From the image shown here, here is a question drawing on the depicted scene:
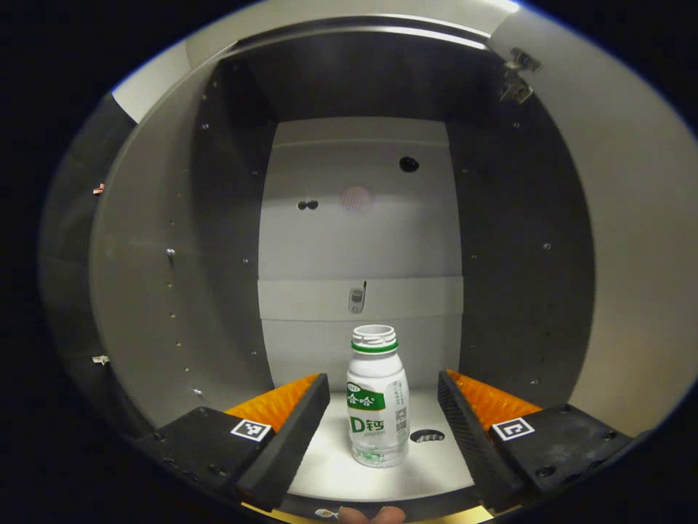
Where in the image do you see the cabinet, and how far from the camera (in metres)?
(355,218), 0.368 metres

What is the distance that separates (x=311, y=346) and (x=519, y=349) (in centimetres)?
30.3

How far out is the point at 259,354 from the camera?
13.26 inches

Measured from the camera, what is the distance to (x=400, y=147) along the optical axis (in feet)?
1.232

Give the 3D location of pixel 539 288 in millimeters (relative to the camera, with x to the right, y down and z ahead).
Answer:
(177, 29, 162)

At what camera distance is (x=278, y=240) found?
0.371 m

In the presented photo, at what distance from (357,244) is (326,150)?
0.209 meters

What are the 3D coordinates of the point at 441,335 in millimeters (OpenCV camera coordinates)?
(151, 141, 347)

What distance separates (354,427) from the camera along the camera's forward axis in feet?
0.539

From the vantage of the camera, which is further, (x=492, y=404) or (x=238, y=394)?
(x=238, y=394)

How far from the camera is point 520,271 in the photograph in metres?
0.196

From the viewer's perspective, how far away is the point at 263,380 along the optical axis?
330 mm

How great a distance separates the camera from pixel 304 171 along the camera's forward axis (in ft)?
1.238

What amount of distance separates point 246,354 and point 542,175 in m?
0.442

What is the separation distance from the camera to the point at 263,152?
0.360 metres

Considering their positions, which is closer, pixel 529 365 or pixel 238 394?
pixel 529 365

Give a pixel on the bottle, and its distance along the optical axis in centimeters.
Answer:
[376, 397], 15.3 centimeters

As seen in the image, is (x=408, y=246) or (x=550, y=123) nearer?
(x=550, y=123)

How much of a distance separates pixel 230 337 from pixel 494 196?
40.2cm
